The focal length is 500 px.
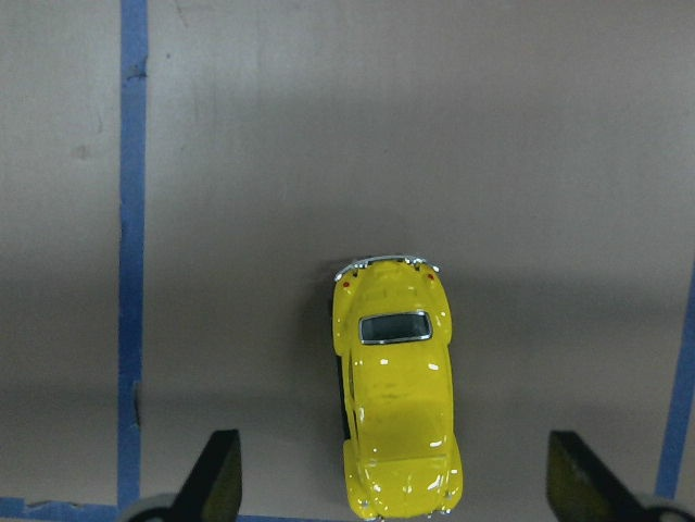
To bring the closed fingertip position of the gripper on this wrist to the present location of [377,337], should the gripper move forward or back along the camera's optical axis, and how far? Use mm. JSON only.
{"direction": "forward", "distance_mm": 24}

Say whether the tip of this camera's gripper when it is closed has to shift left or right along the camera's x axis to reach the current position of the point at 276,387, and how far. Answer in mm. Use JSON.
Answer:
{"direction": "left", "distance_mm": 45}

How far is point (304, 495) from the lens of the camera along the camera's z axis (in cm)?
22.7

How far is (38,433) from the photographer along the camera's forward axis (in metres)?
0.221

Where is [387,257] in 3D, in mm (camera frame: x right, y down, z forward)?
(15, -2, 204)

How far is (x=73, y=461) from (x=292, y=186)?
0.156m

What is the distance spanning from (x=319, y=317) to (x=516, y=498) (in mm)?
123

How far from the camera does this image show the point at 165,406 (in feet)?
0.721

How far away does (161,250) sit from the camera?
0.210 meters

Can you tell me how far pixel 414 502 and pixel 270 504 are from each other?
6.8 centimetres

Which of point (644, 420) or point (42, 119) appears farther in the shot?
point (644, 420)

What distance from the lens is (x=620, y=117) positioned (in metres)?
0.205

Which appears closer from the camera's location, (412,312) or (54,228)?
(412,312)

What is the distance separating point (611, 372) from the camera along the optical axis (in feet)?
0.723

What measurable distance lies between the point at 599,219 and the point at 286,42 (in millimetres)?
147

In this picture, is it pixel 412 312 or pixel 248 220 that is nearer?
pixel 412 312

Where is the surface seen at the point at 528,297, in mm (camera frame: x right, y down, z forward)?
(76, 15, 215)

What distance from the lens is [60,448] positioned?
222 mm

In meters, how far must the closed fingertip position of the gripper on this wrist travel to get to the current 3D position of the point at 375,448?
0.033

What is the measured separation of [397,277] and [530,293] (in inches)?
2.47

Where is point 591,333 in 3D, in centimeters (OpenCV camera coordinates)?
(10.4, 3.0, 21.8)

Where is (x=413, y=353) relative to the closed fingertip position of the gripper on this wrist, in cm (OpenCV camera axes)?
(1.0, -2.4, 2.4)

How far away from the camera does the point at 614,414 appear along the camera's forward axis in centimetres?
22.3

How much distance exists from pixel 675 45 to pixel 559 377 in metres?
0.144

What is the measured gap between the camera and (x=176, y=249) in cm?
21.0
